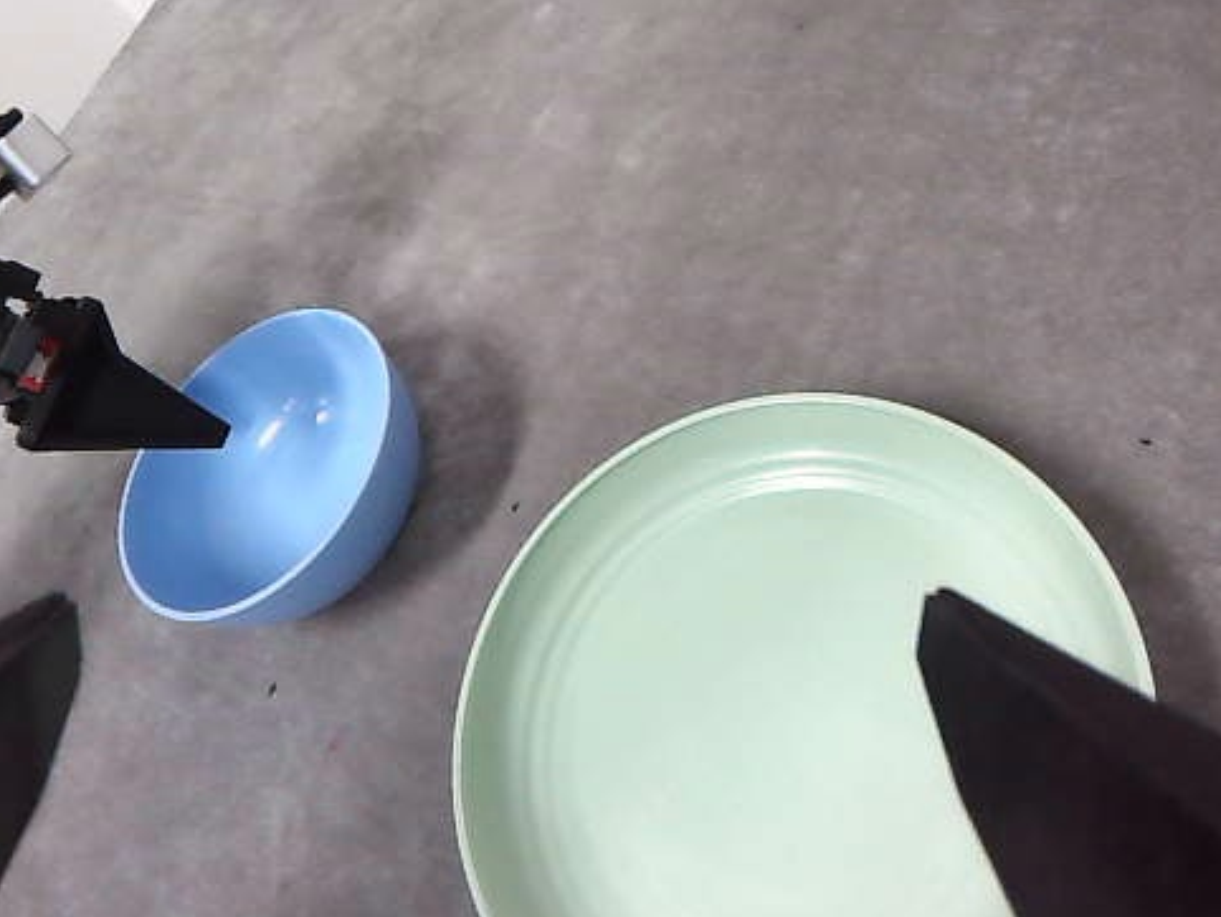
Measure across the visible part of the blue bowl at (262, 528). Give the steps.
Real span ≈ 12.8 cm
Edges: (185, 619), (371, 338)
Apparent span = sqrt((371 - 185)^2 + (619 - 338)^2) = 337 px
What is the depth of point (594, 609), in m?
0.380
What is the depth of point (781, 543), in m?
0.363
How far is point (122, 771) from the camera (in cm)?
47.0
